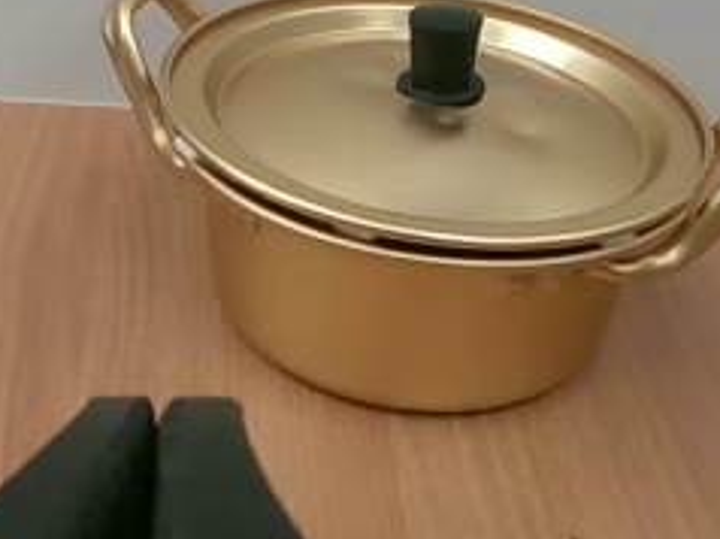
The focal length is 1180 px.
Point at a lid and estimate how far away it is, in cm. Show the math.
Pixel: (412, 116)
Edges: (161, 82), (710, 156)
Size in pixels = √((710 - 161)² + (156 - 82)²) = 554 px
Actual size ≈ 16.2 cm
Depth = focal length · actual size / size in pixels = 1180 · 16.2 / 554 = 34.5 cm
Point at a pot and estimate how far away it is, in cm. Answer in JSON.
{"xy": [440, 177], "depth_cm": 32.1}
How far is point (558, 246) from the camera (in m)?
0.301
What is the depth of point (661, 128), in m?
0.349
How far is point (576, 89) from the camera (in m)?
0.374
